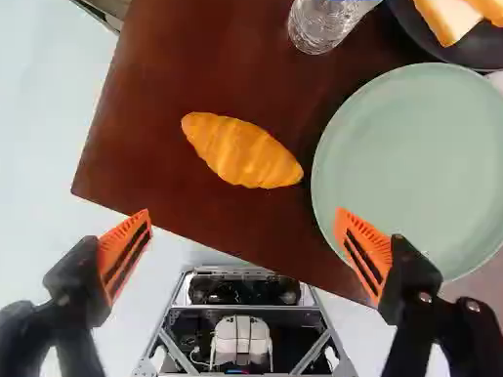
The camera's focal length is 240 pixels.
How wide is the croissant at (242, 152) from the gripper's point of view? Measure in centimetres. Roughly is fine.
About 7 cm, judging by the image.
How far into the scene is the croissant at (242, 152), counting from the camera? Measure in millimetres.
About 237 mm.
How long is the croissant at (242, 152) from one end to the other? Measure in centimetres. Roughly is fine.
Approximately 14 cm.
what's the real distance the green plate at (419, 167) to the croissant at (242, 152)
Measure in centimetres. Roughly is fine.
The distance is about 22 cm.
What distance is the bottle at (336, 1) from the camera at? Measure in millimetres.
Depth: 172 mm.
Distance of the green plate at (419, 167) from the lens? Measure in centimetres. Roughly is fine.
The green plate at (419, 167) sits about 28 cm away.
